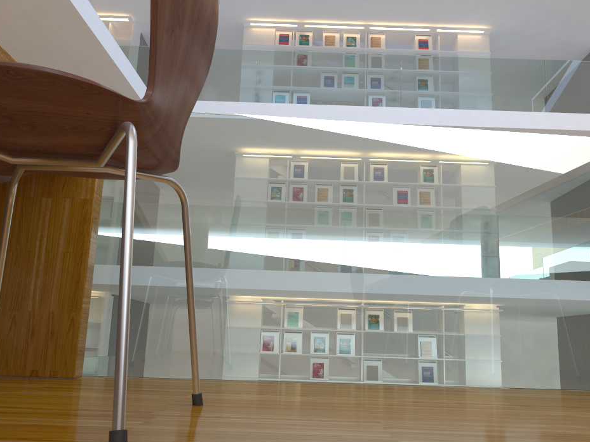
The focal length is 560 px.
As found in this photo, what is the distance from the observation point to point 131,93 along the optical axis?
639cm

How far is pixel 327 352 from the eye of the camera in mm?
1552

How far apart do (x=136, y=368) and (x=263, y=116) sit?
80cm

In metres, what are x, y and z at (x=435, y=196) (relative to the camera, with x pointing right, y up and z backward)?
(0.42, 0.07, -1.67)

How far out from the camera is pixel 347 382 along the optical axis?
154 centimetres

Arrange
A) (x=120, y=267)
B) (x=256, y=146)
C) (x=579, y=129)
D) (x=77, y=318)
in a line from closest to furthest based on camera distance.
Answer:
(x=120, y=267) → (x=77, y=318) → (x=256, y=146) → (x=579, y=129)

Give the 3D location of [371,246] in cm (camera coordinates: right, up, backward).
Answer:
(22, -7, -162)

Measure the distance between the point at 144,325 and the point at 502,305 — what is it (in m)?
1.01

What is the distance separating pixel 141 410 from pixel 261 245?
0.80 meters

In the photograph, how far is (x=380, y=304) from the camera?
1.59 meters

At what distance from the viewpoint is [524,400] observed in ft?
3.96

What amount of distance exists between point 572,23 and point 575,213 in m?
7.69

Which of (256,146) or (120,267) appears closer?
(120,267)

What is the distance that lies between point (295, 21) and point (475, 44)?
2.70 m

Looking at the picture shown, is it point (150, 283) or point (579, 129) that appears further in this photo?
point (579, 129)

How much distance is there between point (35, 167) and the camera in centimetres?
81

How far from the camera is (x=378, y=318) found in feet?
5.19

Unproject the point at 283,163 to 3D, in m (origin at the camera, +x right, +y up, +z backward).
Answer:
(-0.03, 0.17, -1.66)

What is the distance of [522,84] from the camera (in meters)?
7.04

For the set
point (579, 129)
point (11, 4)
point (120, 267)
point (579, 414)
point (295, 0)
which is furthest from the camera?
point (295, 0)

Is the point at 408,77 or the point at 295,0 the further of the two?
the point at 295,0

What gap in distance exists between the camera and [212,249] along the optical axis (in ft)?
5.22

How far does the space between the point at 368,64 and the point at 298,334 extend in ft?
20.0
